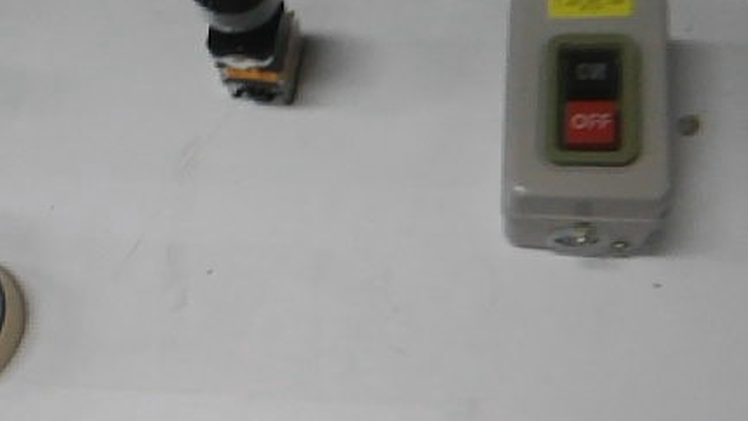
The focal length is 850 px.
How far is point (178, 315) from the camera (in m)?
0.359
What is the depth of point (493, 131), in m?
0.373
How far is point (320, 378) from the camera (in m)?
0.345
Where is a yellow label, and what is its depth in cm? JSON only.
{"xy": [574, 0], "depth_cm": 32.8}
